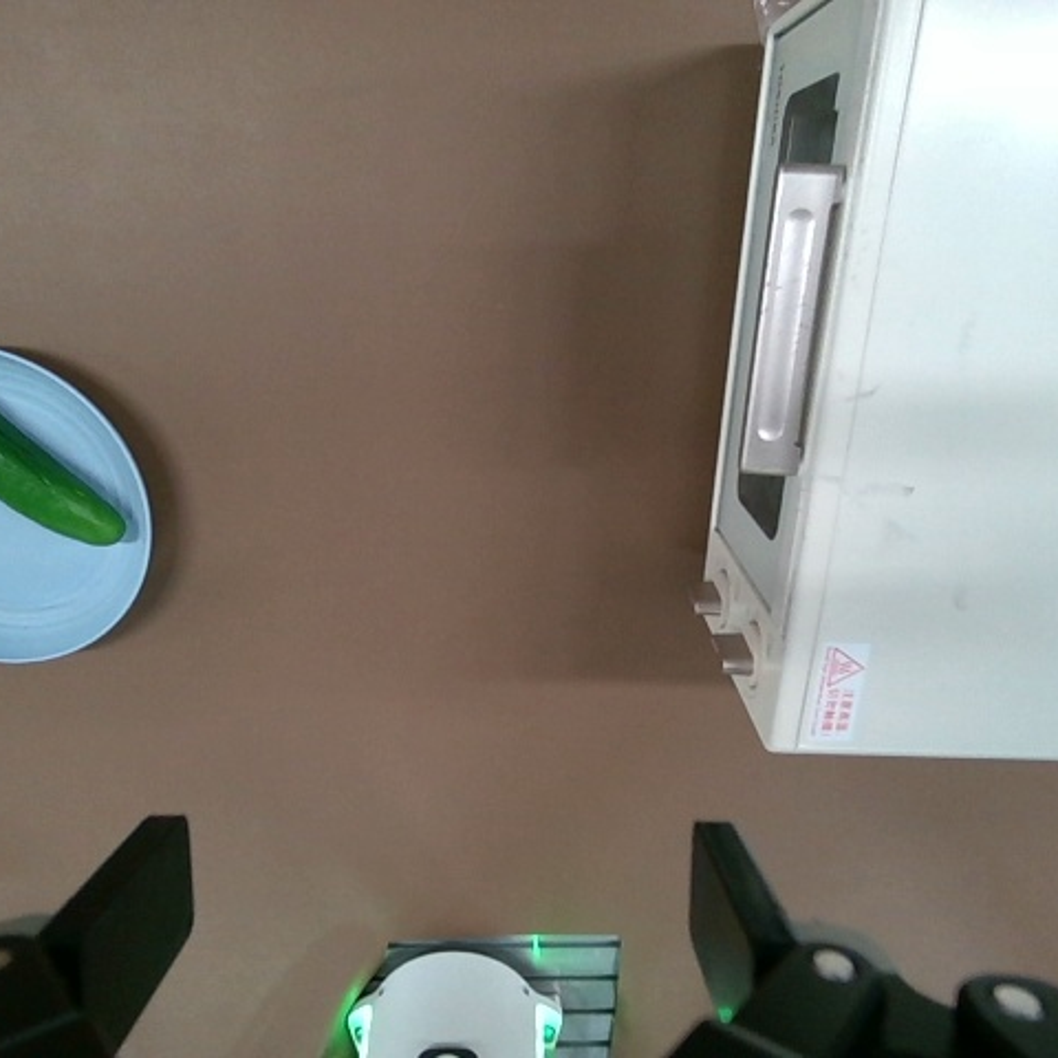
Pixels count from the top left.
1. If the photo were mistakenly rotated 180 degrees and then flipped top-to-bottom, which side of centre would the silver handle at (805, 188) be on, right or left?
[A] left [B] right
[A] left
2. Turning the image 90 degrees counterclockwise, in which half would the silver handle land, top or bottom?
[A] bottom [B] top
[B] top
